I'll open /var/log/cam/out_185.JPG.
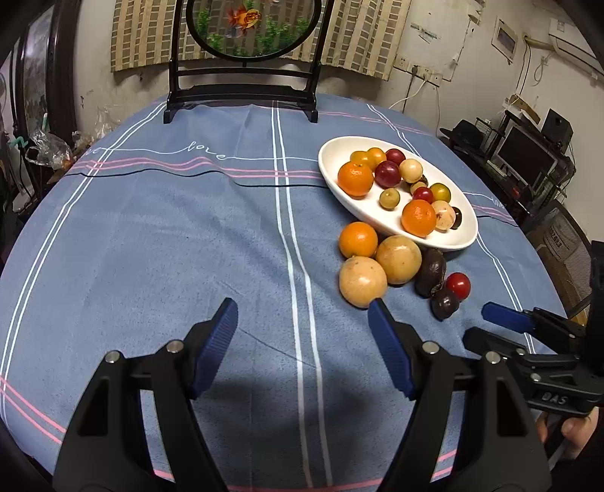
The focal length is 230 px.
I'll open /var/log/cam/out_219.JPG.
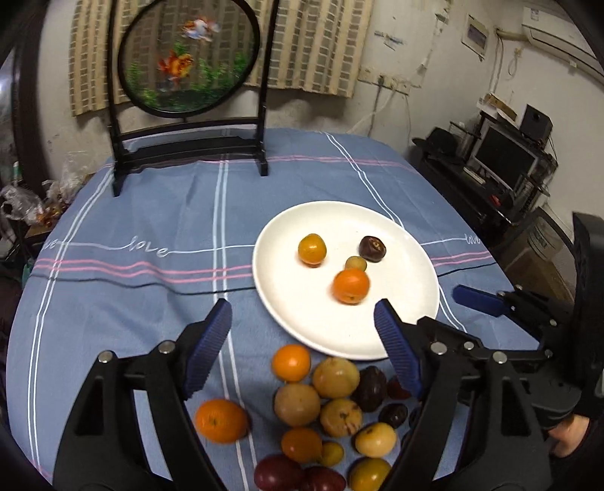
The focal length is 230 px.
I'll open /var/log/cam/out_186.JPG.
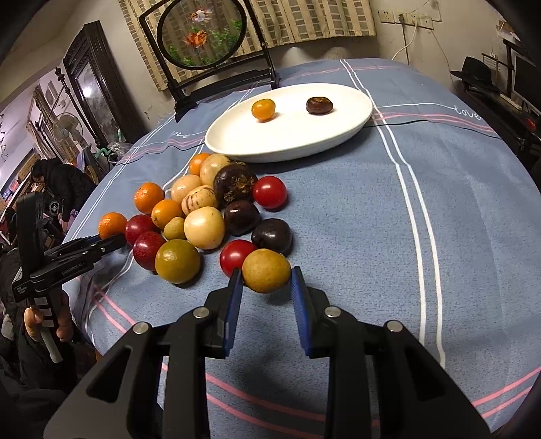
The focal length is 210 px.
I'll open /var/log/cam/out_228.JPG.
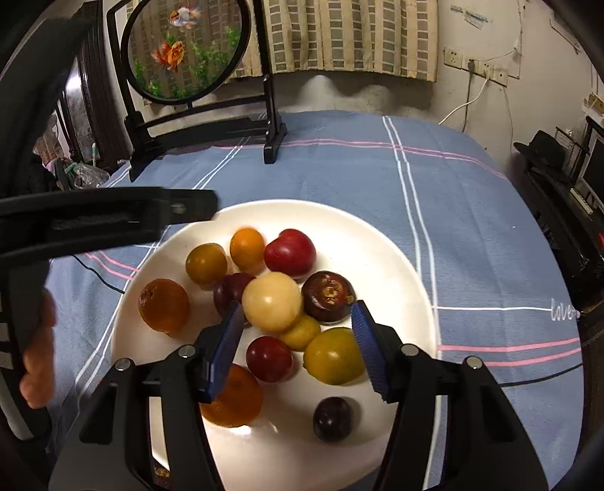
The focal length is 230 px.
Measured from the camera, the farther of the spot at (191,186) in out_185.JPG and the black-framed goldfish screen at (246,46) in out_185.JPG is the black-framed goldfish screen at (246,46) in out_185.JPG.
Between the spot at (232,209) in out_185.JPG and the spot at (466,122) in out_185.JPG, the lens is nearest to the spot at (232,209) in out_185.JPG.
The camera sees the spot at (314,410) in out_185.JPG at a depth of 12.7 cm.
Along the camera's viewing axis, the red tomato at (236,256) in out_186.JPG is 14.3 cm out.
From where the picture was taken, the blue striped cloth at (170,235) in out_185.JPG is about 20.3 cm away.
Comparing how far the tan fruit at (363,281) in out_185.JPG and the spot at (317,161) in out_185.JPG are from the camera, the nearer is the tan fruit at (363,281) in out_185.JPG.
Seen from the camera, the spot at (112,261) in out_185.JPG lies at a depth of 16.8 cm.
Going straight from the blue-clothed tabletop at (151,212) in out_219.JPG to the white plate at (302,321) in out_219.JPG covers 31.4 cm.
